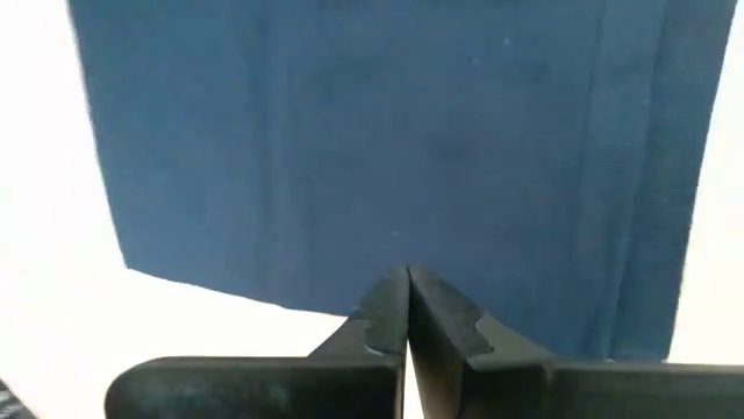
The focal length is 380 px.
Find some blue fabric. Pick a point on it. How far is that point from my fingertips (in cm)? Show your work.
Where the fingertips would meet: pixel (411, 275), depth ≈ 10.9 cm
Blue fabric: pixel (342, 137), depth ≈ 13.5 cm
Forward = object depth − fingertip depth = 13.5 − 10.9 = 2.6 cm
Right of the fingertips ≈ -2.2 cm
Down from the fingertips ≈ -4.5 cm
Straight-line distance = √(forward² + right² + down²) = √(2.6² + (-2.2)² + (-4.5)²) = 5.6 cm
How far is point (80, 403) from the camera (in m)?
0.25
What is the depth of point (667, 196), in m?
0.10
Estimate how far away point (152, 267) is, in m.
0.19
